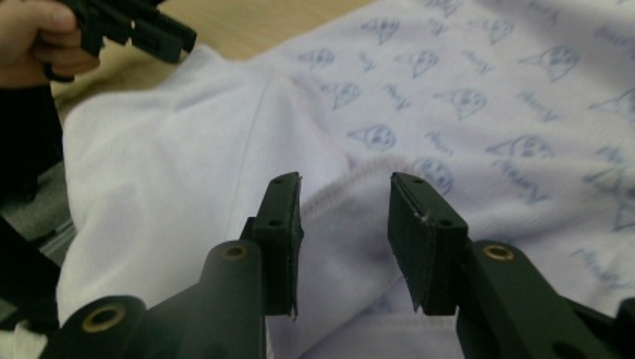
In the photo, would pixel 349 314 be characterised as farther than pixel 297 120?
No

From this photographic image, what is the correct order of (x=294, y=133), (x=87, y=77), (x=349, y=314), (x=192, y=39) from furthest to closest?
(x=87, y=77)
(x=192, y=39)
(x=294, y=133)
(x=349, y=314)

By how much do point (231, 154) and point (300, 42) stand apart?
13.7 cm

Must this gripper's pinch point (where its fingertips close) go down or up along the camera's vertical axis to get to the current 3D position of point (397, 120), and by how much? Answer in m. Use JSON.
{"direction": "up", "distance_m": 0.044}

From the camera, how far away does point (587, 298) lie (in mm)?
103

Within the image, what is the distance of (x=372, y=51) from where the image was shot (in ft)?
0.85

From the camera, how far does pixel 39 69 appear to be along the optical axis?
310 millimetres

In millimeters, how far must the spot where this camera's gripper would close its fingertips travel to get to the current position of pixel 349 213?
14

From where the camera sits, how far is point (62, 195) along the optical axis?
139.1 cm

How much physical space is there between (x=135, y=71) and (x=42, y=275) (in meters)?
0.30

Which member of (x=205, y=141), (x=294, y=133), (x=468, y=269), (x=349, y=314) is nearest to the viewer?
(x=468, y=269)

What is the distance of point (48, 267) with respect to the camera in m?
0.43

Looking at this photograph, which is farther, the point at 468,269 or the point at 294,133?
the point at 294,133

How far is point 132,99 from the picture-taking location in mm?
297

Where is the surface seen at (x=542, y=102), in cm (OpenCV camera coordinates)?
(13.4, -4.5, 19.1)

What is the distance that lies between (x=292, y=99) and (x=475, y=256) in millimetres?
179

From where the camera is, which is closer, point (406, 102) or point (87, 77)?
point (406, 102)

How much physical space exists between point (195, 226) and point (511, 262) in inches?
6.69

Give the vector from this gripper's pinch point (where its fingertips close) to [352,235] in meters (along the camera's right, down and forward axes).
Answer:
(0.005, 0.015, 0.013)

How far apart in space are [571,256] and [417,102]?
0.13m

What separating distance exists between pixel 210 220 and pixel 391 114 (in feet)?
0.43

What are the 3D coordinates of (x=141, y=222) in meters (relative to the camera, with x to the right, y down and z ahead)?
(-0.109, 0.027, 0.201)

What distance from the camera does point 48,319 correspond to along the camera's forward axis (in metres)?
0.27

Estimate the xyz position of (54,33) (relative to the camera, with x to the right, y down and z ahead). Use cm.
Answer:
(-23.0, -12.8, 28.4)

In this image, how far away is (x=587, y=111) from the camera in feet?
0.59

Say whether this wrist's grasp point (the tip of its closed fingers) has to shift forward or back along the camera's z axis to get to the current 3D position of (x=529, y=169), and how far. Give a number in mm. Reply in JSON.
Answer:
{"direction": "forward", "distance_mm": 38}

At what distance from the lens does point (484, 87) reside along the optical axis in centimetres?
20.8
